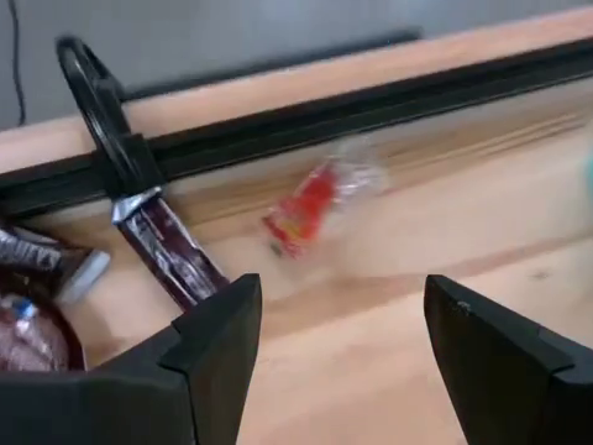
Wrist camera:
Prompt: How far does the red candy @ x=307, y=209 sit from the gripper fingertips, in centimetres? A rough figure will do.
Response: about 11 centimeters

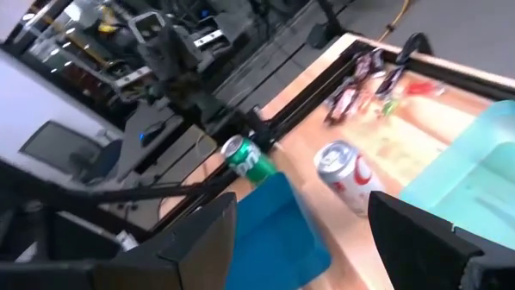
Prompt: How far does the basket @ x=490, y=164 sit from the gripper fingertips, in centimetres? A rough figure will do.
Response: about 38 centimeters

